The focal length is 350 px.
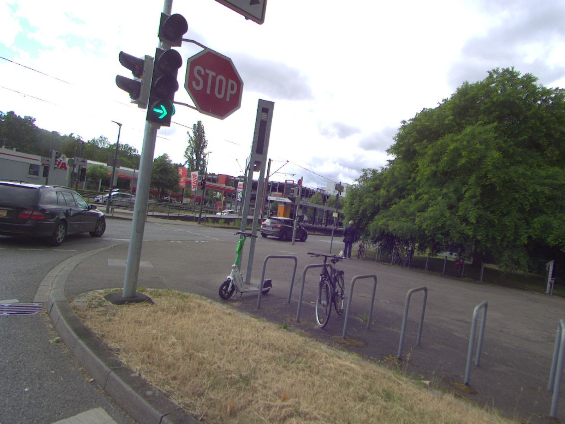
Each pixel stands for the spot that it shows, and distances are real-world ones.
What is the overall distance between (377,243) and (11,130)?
93148mm

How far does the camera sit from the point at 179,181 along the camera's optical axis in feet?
171

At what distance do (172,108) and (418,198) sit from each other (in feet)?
52.9

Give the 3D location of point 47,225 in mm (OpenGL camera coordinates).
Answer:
(-5628, -314, -8736)

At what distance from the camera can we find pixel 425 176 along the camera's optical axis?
1705 centimetres

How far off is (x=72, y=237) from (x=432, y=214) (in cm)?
1368

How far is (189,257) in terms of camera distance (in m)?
10.4

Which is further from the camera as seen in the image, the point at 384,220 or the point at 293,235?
the point at 293,235

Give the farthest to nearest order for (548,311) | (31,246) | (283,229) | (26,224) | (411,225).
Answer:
(283,229), (411,225), (548,311), (31,246), (26,224)

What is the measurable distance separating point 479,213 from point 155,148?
14004mm

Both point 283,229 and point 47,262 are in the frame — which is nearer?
point 47,262

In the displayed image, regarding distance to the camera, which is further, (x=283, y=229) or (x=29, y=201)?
(x=283, y=229)

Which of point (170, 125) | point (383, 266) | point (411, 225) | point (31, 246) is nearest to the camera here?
point (170, 125)

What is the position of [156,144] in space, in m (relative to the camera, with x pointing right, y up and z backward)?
(-1.69, 0.87, -4.83)

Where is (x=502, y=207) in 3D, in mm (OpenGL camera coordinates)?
(9810, 210, -14953)

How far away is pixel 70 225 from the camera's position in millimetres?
10039

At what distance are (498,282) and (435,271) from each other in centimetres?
282

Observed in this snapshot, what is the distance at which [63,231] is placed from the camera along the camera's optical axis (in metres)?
9.70

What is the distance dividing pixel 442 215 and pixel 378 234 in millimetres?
3401

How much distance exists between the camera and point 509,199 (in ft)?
48.9

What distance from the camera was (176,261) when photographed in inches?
373

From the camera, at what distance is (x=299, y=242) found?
22297 mm

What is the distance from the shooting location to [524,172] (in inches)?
607
